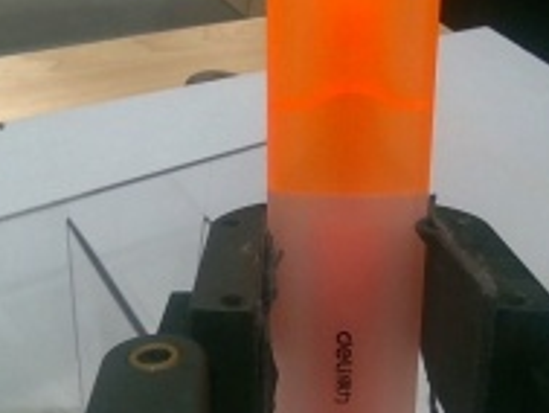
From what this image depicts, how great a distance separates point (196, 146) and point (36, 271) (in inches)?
7.81

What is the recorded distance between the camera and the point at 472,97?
17.72 inches

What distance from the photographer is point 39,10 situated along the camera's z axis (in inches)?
73.39

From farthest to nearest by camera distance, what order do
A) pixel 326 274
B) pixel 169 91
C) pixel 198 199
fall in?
pixel 169 91
pixel 198 199
pixel 326 274

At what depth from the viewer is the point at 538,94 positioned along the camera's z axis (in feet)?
1.543

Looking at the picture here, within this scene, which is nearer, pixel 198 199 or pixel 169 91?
pixel 198 199

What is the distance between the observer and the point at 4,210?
11.30 inches

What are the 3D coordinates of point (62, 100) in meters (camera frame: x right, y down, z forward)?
(-0.132, -0.066, 0.396)

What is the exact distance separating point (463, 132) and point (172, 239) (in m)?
0.281

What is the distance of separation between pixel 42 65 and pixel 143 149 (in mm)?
133

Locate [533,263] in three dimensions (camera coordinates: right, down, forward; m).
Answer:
(0.133, 0.029, 0.322)

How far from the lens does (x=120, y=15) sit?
6.307 ft

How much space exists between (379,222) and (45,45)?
1798mm

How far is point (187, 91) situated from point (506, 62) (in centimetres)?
26.4

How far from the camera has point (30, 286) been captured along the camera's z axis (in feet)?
0.524

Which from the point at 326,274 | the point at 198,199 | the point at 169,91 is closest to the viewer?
the point at 326,274

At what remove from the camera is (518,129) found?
16.77 inches

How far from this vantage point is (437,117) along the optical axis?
41.8 centimetres

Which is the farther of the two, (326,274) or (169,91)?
(169,91)

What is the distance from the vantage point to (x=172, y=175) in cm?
17.1

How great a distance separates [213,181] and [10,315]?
0.065 m

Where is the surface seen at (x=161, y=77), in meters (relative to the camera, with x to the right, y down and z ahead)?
(-0.077, -0.088, 0.437)
